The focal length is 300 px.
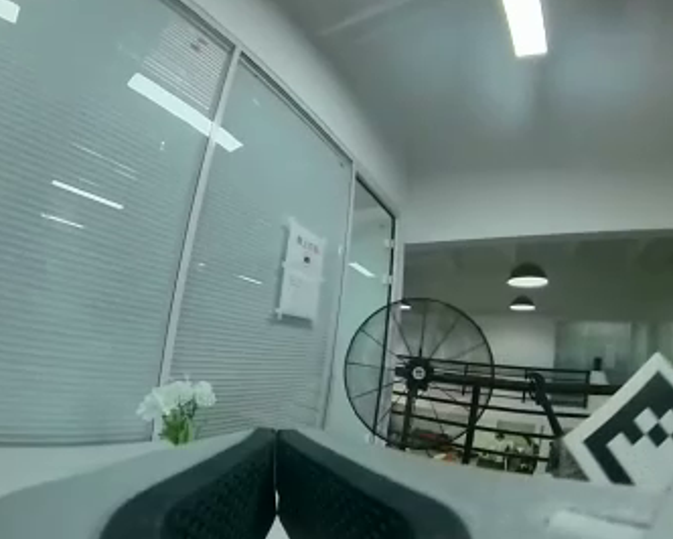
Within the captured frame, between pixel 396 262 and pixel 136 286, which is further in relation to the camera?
pixel 396 262

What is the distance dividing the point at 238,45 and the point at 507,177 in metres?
2.513

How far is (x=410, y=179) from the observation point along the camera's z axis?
3.110 m

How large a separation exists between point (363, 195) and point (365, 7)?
49.91 inches

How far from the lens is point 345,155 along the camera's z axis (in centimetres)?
198.6

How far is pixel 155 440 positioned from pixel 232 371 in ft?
1.314

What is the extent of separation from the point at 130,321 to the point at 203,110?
0.831m

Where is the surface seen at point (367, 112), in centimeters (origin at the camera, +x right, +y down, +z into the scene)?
(28.4, -127.7, 238.7)

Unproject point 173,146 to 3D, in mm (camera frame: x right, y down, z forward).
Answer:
(-547, -436, 921)

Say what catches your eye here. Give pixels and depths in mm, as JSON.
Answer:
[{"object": "table", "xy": [41, 469], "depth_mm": 415}, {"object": "fan", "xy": [416, 371], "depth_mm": 1575}]

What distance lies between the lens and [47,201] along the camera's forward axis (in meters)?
0.576

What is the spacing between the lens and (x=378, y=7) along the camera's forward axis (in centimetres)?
153.9

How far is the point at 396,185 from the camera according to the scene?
2.841 m

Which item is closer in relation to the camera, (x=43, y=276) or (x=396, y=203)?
(x=43, y=276)

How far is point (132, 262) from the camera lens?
0.794 metres

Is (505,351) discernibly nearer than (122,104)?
No

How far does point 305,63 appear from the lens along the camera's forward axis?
1.650 metres

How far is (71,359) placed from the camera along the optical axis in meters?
0.617
